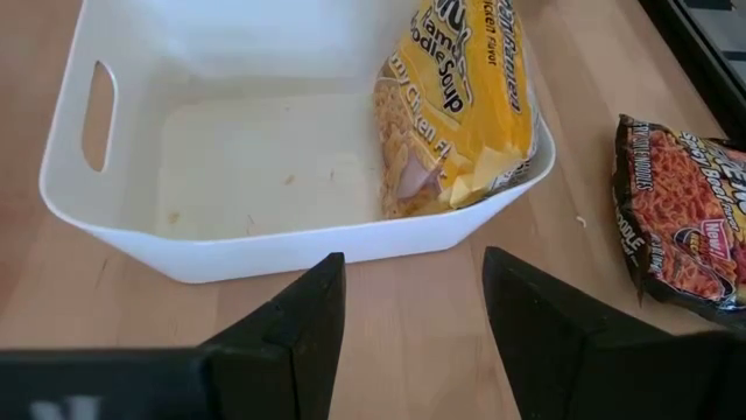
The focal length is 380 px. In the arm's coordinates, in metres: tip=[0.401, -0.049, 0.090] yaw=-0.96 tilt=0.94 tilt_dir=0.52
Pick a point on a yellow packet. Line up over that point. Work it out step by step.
Yellow packet: pixel (457, 112)
Going straight down, the gripper lands at: (368, 348)
Offset right in the image: about 0.021 m
Offset up in the image: about 0.067 m
Image right, in the arm's axes = (cos(yaw), sin(yaw)) = (cos(-0.96), sin(-0.96)) = (0.574, -0.819)
Image up, in the arm's axes = (-sin(yaw), cos(yaw)) = (0.819, 0.574)
Move = offset right * image right + offset up * image up = 0.021 * (0.574, -0.819) + 0.067 * (0.819, 0.574) = (0.067, 0.021) m
New position = tip + move = (0.401, -0.049) + (0.067, 0.021) = (0.468, -0.028) m
Distance to move = sqrt(0.067^2 + 0.021^2) = 0.070 m
Lined up before the move (within 0.02 m)? 0.070 >= 0.02, so no
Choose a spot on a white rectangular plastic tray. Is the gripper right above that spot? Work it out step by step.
White rectangular plastic tray: pixel (231, 191)
Going straight down, the gripper lands at: (368, 348)
Offset right in the image: about -0.082 m
Offset up in the image: about 0.083 m
Image right, in the arm's axes = (cos(yaw), sin(yaw)) = (cos(-0.96), sin(-0.96)) = (0.574, -0.819)
Image up, in the arm's axes = (-sin(yaw), cos(yaw)) = (0.819, 0.574)
Move = offset right * image right + offset up * image up = -0.082 * (0.574, -0.819) + 0.083 * (0.819, 0.574) = (0.021, 0.115) m
New position = tip + move = (0.401, -0.049) + (0.021, 0.115) = (0.422, 0.066) m
Distance to move = sqrt(0.021^2 + 0.115^2) = 0.117 m
Lined up (within 0.02 m)? 0.117 >= 0.02, so no
